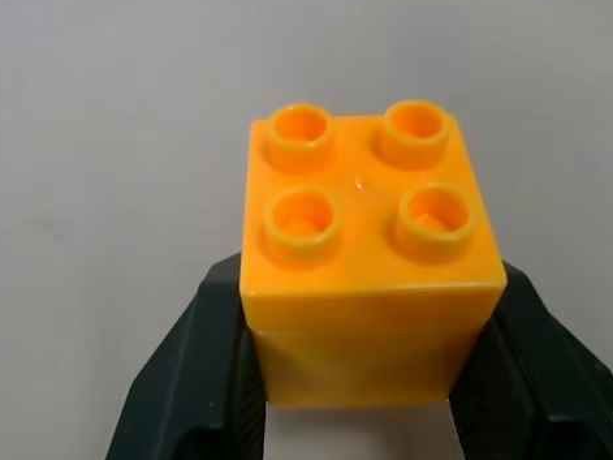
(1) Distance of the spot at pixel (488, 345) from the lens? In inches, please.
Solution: Roughly 2.7 inches.
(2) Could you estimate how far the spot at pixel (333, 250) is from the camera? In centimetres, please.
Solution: Roughly 6.6 centimetres.
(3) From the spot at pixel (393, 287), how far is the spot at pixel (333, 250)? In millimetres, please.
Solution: Roughly 9 millimetres.
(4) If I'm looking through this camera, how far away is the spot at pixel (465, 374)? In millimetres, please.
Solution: Roughly 77 millimetres.
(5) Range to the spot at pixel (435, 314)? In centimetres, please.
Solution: Roughly 6.7 centimetres.
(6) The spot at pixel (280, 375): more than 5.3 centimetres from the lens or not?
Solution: Yes.
